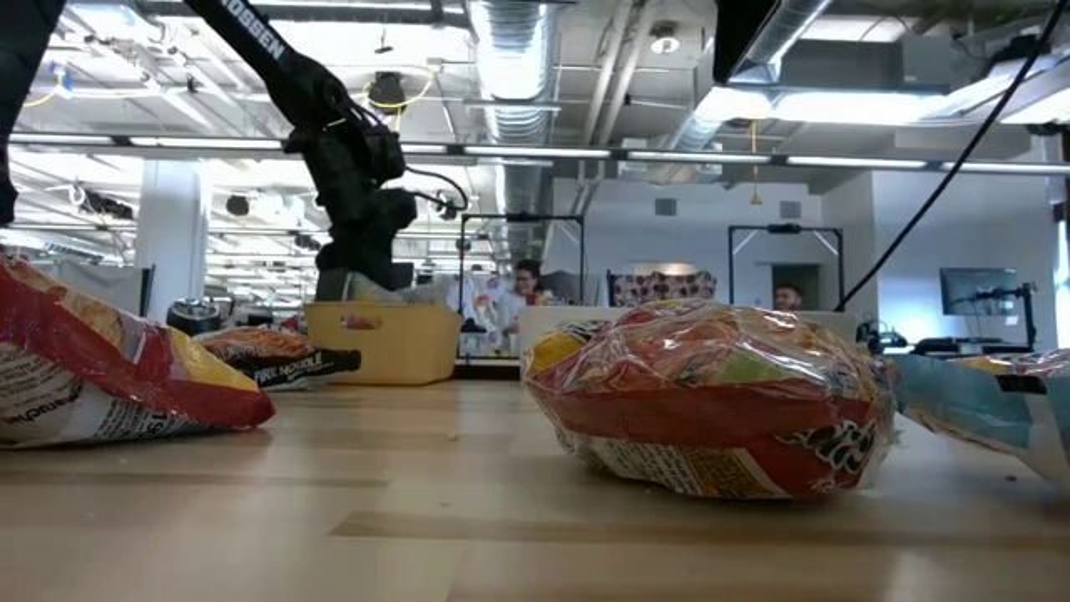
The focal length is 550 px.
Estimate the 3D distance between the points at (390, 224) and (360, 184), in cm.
6.4
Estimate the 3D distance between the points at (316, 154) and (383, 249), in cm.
13.6
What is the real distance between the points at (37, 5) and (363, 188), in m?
0.32
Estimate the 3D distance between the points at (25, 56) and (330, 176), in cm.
27.5
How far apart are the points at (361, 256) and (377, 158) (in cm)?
14.8
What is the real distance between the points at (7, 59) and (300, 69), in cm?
26.0
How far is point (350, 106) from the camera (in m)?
0.66
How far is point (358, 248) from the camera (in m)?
0.64
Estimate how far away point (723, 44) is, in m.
0.43
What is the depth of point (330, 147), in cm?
65.4
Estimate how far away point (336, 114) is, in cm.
65.1
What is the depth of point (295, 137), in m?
0.63
